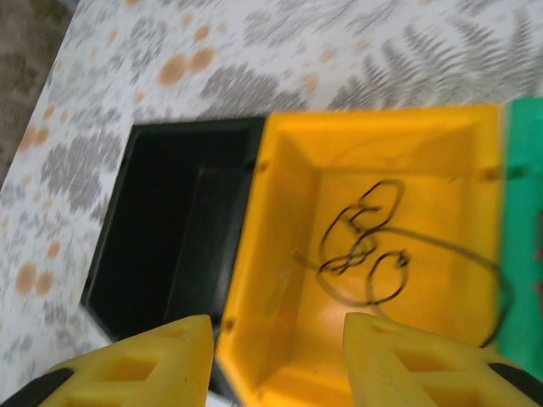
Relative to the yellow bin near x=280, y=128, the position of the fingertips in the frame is lower.
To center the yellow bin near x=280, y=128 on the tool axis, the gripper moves 0 cm right and 3 cm up.
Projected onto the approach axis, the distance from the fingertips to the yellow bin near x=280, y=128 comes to 13 cm.
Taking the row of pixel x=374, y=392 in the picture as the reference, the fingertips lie above it.
